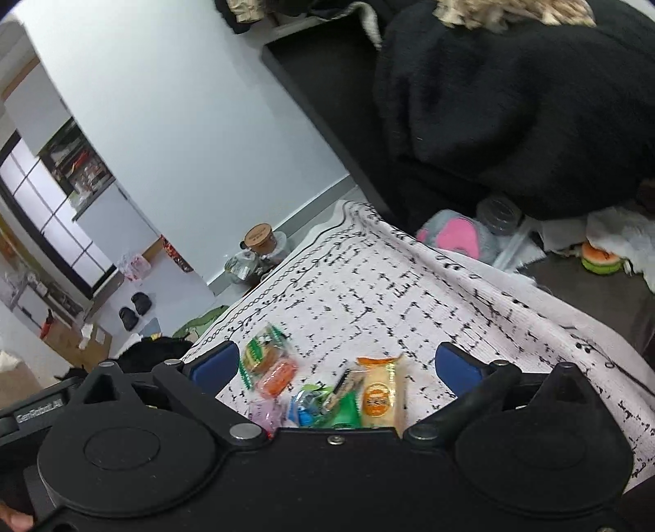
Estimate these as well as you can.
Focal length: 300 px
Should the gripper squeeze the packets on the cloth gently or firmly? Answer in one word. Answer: Gently
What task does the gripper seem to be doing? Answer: It seems to be picking up or sorting small packaged items on a patterned cloth.
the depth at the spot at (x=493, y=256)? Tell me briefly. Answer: Close to 12.4 in.
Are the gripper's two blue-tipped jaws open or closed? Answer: The jaws are open, with a wide gap between them.
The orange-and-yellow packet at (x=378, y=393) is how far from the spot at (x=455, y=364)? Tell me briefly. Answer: ~6.5 in
